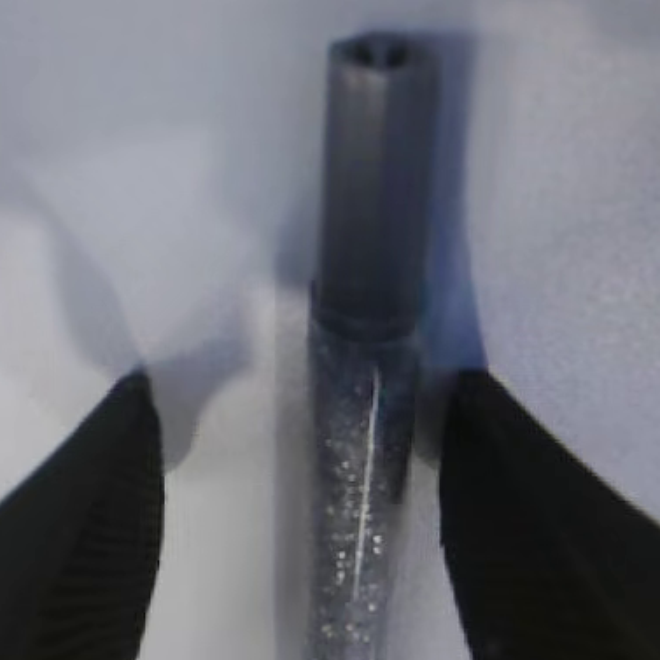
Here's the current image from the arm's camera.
Q1. What's the camera depth reading for the glue stick at [365, 412]? Say it as you would aloud.
A1. eleven centimetres

